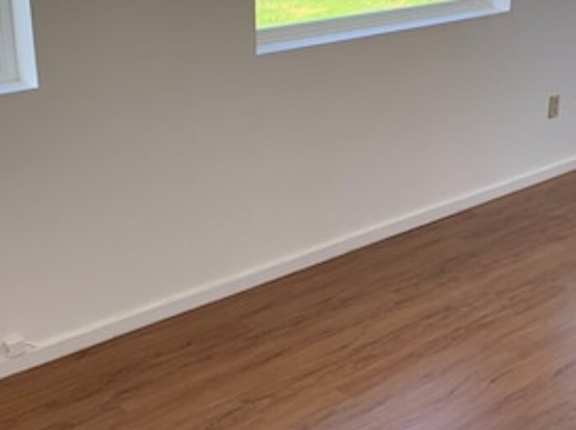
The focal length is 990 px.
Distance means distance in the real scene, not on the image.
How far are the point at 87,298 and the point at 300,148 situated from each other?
93cm

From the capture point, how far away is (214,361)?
3083 millimetres

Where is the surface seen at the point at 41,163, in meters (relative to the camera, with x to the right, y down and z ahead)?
(-0.70, -0.15, 2.90)

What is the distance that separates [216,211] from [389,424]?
1.03 meters

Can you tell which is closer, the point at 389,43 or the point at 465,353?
the point at 465,353

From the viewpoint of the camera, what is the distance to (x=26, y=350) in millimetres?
3026

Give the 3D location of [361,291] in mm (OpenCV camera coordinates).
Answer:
(267, 278, 3537)

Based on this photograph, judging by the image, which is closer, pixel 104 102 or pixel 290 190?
pixel 104 102

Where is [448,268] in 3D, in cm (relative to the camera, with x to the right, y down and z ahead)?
(61, 21, 372)

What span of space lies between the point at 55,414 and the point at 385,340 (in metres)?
1.05

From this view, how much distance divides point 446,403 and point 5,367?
1307mm

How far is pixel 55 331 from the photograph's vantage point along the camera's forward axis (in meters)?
3.10

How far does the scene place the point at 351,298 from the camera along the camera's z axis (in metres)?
3.49

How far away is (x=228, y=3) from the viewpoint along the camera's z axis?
3183 mm

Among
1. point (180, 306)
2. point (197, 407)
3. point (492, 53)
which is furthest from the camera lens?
point (492, 53)

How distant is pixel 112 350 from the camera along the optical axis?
316cm

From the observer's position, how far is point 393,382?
2.94 m

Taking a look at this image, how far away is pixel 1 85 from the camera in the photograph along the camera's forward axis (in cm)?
283

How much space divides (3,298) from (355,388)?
3.48 feet

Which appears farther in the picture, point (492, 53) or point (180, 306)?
point (492, 53)

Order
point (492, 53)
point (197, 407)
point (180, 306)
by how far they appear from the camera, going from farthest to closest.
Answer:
point (492, 53) → point (180, 306) → point (197, 407)

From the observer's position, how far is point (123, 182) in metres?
3.11

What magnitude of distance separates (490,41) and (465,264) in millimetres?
998
